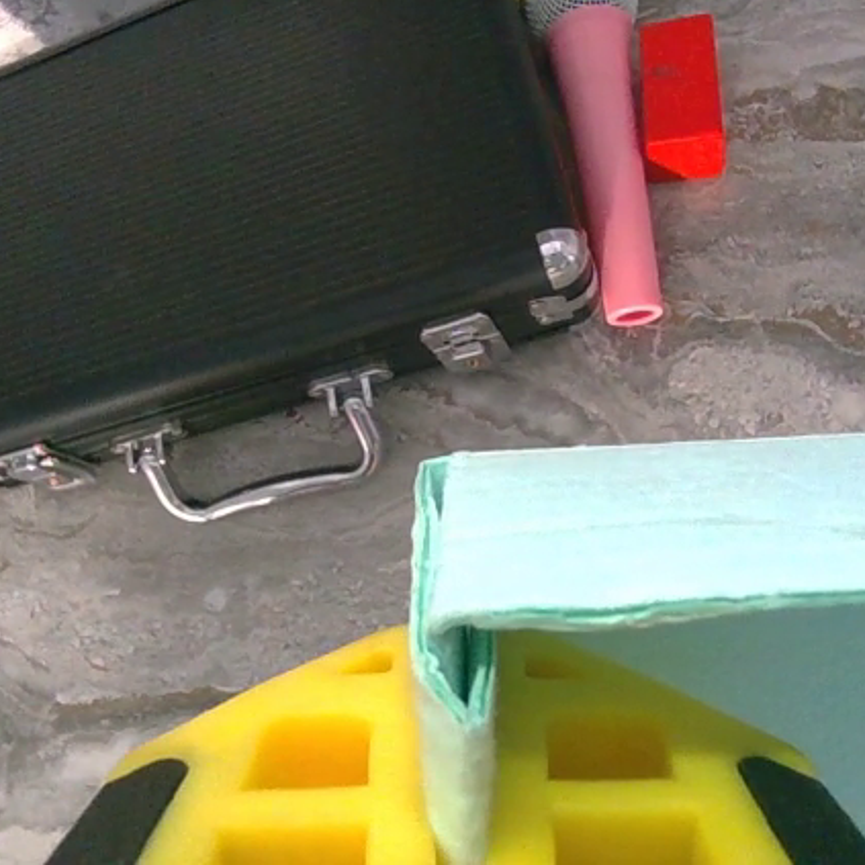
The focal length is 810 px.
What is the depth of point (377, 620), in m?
0.315
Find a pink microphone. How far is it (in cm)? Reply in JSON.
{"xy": [600, 129], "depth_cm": 32.2}
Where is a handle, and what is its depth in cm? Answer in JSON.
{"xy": [268, 491], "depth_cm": 33.8}
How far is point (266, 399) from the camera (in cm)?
33.0
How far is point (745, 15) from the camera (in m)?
0.355
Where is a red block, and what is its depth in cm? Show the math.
Pixel: (681, 99)
Opposite edges: (677, 20), (686, 179)
Span in the image = sqrt((686 - 677)^2 + (179 - 20)^2) = 159 px
Actual span ≈ 6.5 cm
Depth = focal length * actual span / span in the image = 810 * 6.5 / 159 = 33.1 cm
